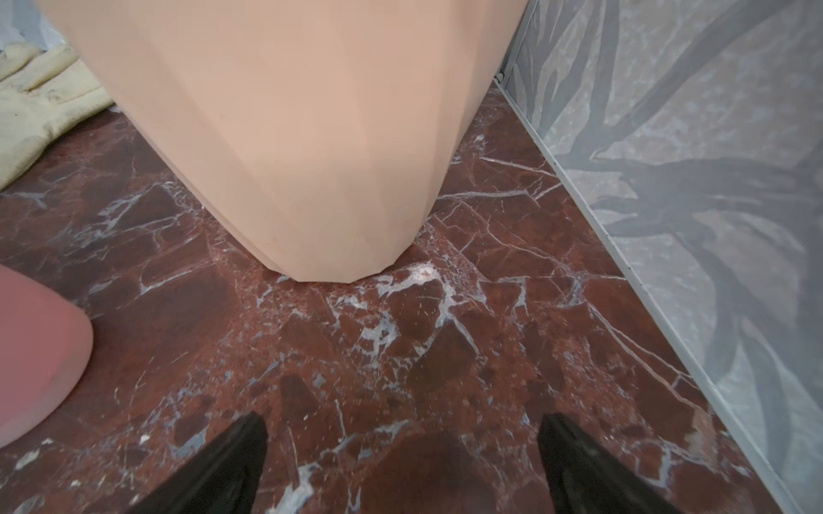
What is the distance that the fingertips are from the cream glove located at (70, 93) in centimeters?
41.9

